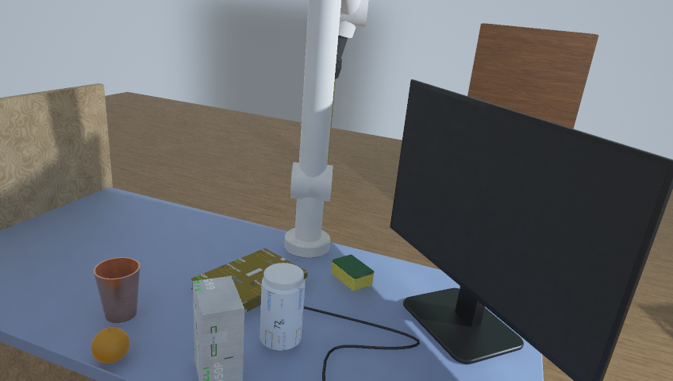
Question: Can you tell how far the jar seen at x=282, y=306 is from the camera? Report lengths in metres. Digits only.
Answer: 0.852

Question: Can you tell how far the sponge seen at x=352, y=272 is from the camera? Report lengths in metres. Digits only.
Answer: 1.103

Question: Can you tell how far the monitor seen at x=524, y=229 is from the camera? Report lengths in metres. Digits only.
Answer: 0.833

Question: Can you tell how far the spot at pixel x=328, y=274 is from the camera? Report lengths in metres. Digits only.
Answer: 1.161

Question: Can you tell how far the spot at pixel x=354, y=244 is from the camera? Report lengths in metres. Digits only.
Answer: 2.918

Question: Can you tell how far the spot at pixel x=484, y=39 is from the camera? Report lengths in metres. Digits only.
Answer: 2.665

Question: does the spot at pixel x=252, y=290 exceed 0.8 m in distance from the camera
Answer: yes

Question: What is the distance between the camera and the spot at pixel x=230, y=333? Report lengths in metres. Digits only.
Answer: 0.742

